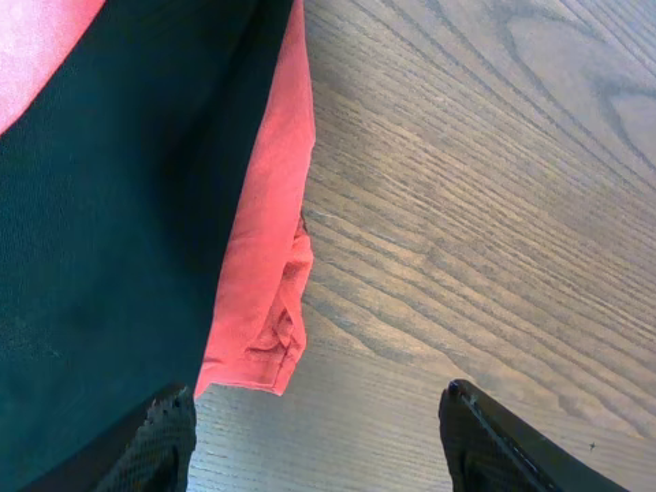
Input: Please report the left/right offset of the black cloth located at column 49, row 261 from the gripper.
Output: 115 mm left, more or less.
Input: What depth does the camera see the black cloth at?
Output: Around 190 mm.
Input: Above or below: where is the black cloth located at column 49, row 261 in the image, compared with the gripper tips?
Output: The black cloth located at column 49, row 261 appears above the gripper tips in the image.
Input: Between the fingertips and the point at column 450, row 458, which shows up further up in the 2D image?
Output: In the 2D image, the fingertips appear further up.
